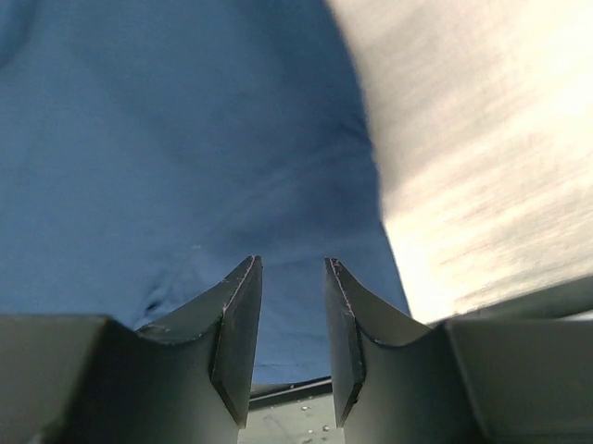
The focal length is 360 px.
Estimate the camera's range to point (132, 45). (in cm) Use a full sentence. Point (132, 45) lies at roughly 18.1 centimeters from the camera.
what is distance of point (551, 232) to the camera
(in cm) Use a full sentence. In this image, the depth of point (551, 232) is roughly 16.6 centimeters.
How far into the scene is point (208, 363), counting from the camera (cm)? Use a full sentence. From the lens, point (208, 363) is about 6.3 centimeters away.
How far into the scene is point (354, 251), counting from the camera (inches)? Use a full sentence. Along the camera's viewing axis, point (354, 251) is 8.0 inches out.
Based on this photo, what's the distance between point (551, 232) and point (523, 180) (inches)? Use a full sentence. In the real scene, point (551, 232) and point (523, 180) are separated by 1.2 inches, point to point.
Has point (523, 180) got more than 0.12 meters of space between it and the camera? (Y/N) Y.
